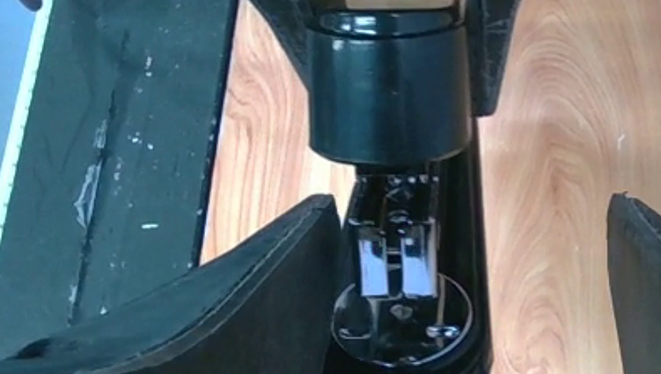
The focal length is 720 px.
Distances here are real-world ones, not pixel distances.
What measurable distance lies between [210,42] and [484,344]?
288 millimetres

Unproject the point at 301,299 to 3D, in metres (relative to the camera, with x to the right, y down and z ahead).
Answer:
(-0.004, 0.018, 0.120)

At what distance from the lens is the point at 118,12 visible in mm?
419

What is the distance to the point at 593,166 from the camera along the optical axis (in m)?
0.292

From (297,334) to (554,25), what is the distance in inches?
9.41

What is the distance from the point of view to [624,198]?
0.140 meters

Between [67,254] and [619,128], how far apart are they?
28.0cm

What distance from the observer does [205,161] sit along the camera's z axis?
1.240ft

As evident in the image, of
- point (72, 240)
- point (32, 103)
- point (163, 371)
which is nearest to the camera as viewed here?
point (163, 371)

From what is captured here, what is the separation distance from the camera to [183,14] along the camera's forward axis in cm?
40.1

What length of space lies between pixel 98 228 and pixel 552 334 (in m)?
0.235

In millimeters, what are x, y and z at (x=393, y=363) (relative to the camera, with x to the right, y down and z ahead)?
(12, 33, 137)

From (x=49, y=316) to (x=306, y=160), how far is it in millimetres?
152

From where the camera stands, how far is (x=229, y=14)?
39.0 centimetres

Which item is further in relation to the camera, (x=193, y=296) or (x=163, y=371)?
(x=193, y=296)

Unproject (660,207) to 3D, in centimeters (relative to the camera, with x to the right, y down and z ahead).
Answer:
(13.4, 0.9, 27.7)

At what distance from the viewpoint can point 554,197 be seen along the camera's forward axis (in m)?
0.297

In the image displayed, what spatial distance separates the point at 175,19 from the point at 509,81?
189mm

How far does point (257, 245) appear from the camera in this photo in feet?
0.391

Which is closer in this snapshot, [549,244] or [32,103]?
[549,244]

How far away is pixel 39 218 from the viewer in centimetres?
41.1

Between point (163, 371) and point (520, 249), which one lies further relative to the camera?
point (520, 249)

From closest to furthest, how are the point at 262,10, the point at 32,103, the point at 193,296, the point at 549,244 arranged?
the point at 193,296 < the point at 262,10 < the point at 549,244 < the point at 32,103
